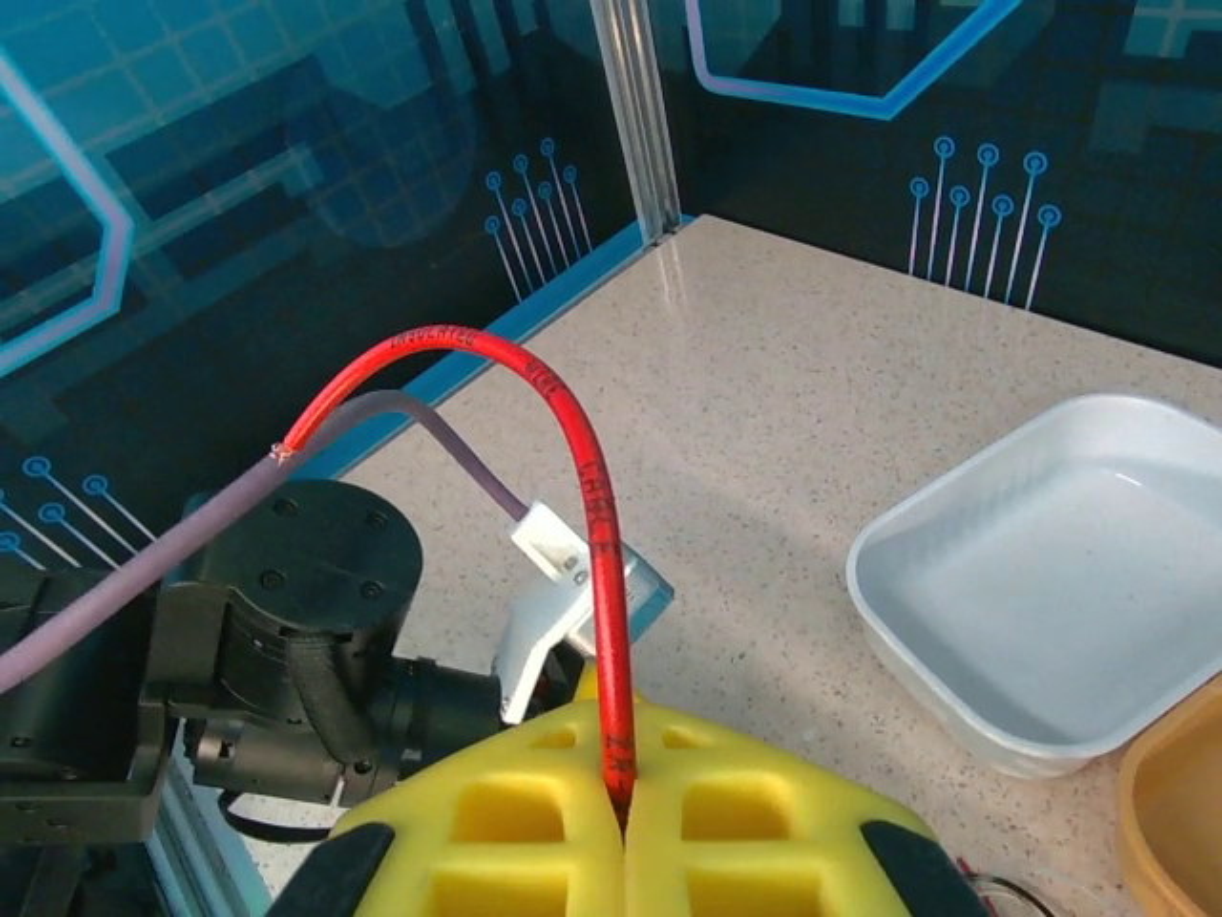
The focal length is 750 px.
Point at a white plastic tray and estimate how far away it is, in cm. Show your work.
Position in the image: (1037, 593)
Opposite edges: (990, 449), (1159, 715)
Size in the image = √((1159 - 990)² + (715 - 449)²) = 315 px
Real size ≈ 17.6 cm
Depth = focal length · real size / size in the image = 750 · 17.6 / 315 = 41.9 cm
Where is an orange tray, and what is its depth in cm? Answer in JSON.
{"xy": [1173, 765], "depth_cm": 37.0}
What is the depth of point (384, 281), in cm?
70.6
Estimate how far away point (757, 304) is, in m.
0.718
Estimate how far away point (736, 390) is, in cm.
64.4
